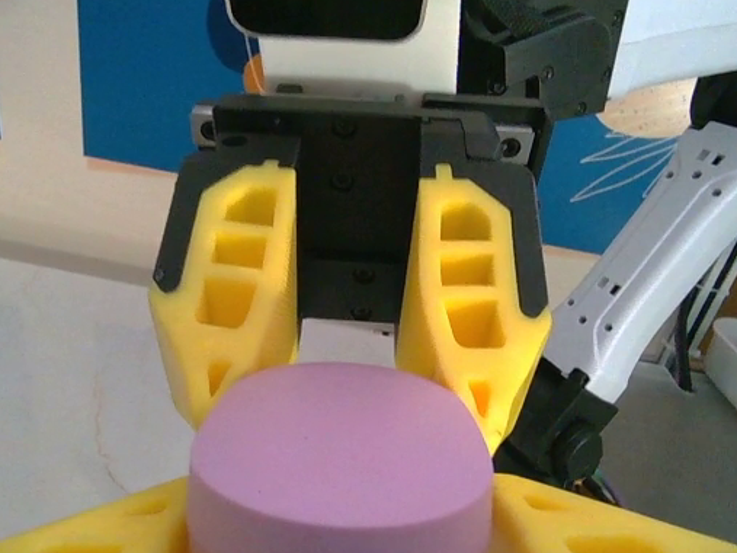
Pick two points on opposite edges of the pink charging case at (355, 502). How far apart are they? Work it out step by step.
Actual size ≈ 3.5 cm
Edges: (189, 502), (490, 502)
Size in the image = 490 − 189 = 301 px
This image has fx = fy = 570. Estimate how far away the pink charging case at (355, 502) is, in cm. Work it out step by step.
Depth = focal length × actual size ÷ size in the image = 570 × 3.5 ÷ 301 = 6.6 cm
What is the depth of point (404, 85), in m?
0.154
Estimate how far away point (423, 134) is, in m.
0.133
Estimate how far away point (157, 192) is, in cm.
73.7
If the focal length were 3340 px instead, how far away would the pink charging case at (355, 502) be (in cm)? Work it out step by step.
Depth = focal length × actual size ÷ size in the image = 3340 × 3.5 ÷ 301 = 38.8 cm
